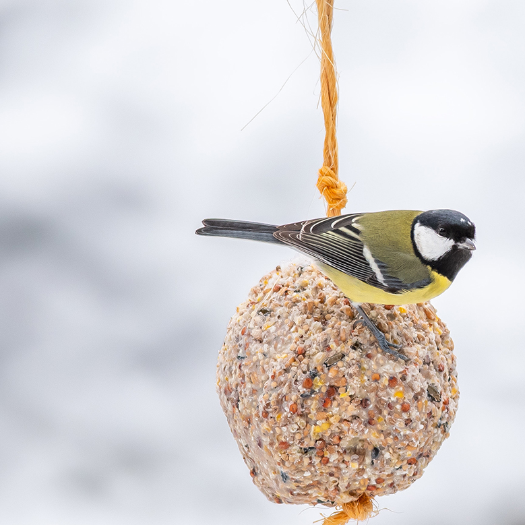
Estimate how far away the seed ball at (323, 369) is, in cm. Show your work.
Edges: (309, 264), (311, 505)
Real span ≈ 10.5 cm
Span in the image = sqrt((311 - 309)^2 + (505 - 264)^2) = 241 px
Focal length ≈ 10810 px
Depth = focal length * real span / span in the image = 10810 * 10.5 / 241 = 471.0 cm
